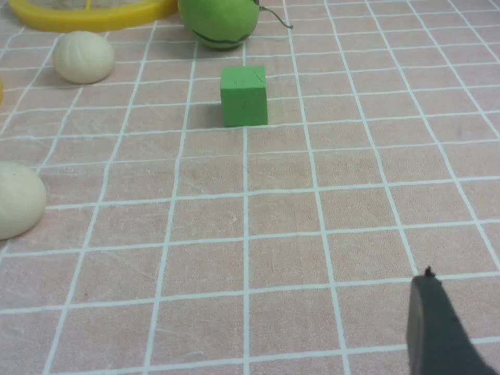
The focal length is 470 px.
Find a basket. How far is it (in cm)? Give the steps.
Position in the image: (55, 16)
Opposite edges: (17, 16), (166, 16)
Apparent size = 166 − 17 = 149 px
True size ≈ 16.1 cm
Distance from the camera = focal length × true size / apparent size = 470 × 16.1 / 149 = 50.8 cm
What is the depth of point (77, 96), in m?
0.42
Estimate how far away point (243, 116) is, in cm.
37.5
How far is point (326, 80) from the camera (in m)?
0.43
